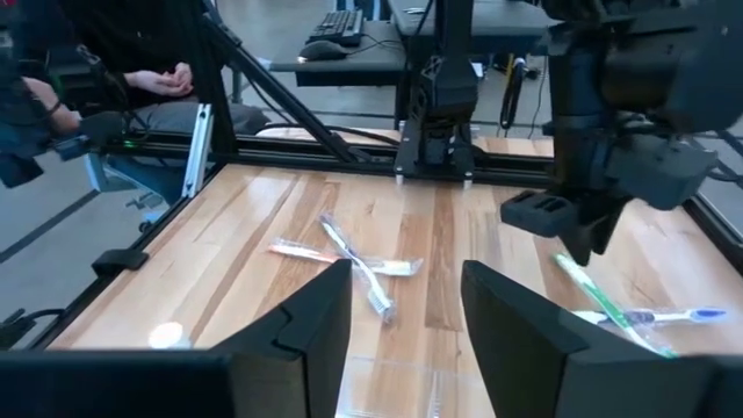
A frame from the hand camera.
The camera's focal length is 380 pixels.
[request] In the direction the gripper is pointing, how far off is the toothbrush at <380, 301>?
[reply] The toothbrush at <380, 301>: 24 cm.
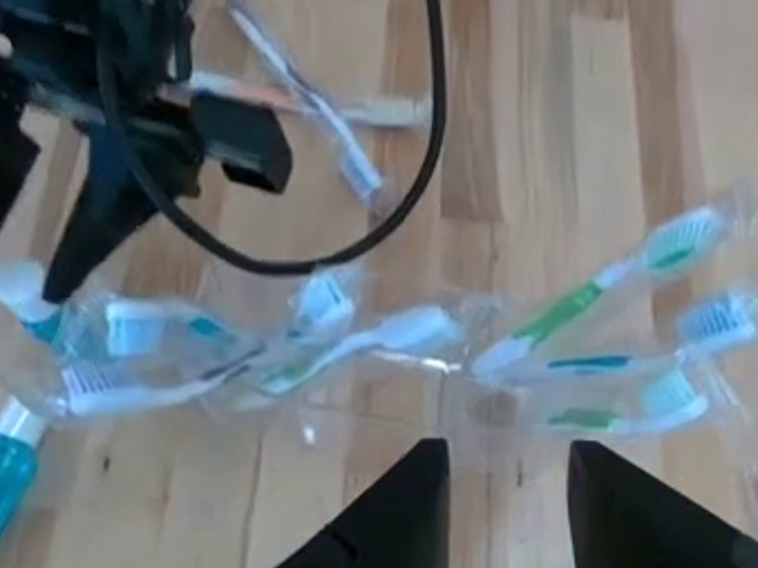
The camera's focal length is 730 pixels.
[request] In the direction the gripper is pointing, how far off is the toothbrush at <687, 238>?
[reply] The toothbrush at <687, 238>: 15 cm.
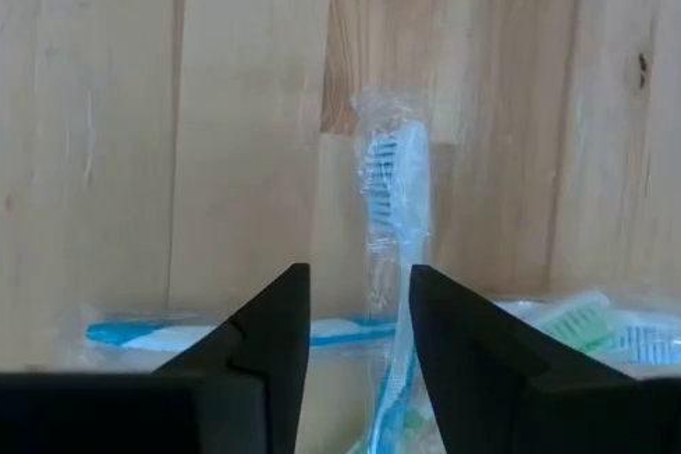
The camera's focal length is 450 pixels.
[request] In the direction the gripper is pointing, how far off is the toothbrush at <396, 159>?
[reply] The toothbrush at <396, 159>: 4 cm.
